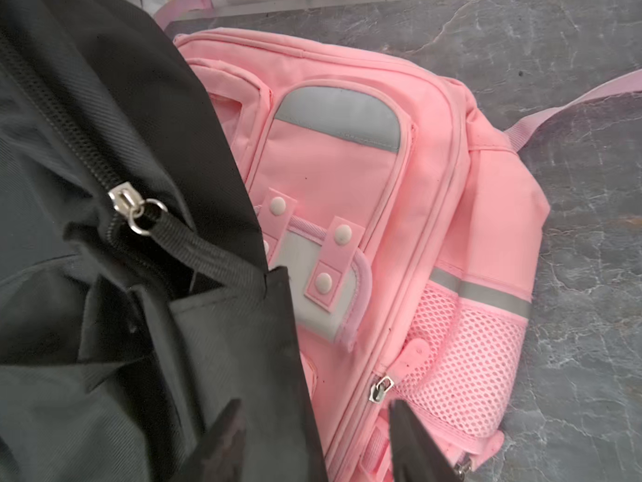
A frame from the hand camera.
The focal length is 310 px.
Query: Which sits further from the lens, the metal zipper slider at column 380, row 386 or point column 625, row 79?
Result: point column 625, row 79
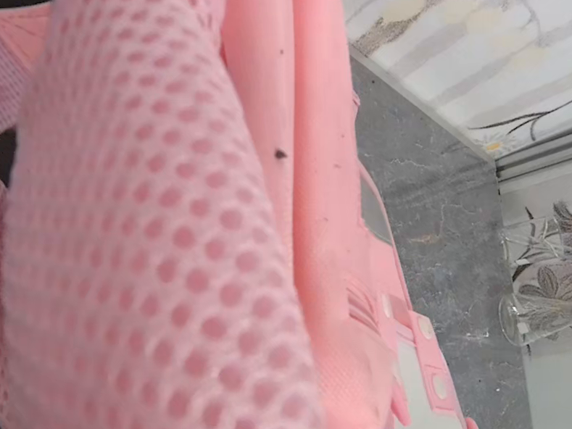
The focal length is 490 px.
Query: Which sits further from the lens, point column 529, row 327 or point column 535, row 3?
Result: point column 529, row 327
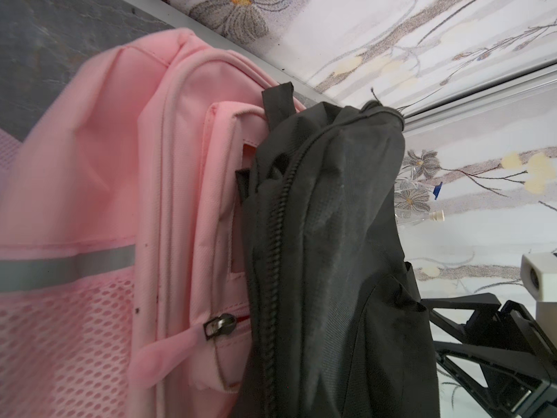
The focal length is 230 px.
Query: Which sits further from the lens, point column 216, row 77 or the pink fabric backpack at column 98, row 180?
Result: point column 216, row 77
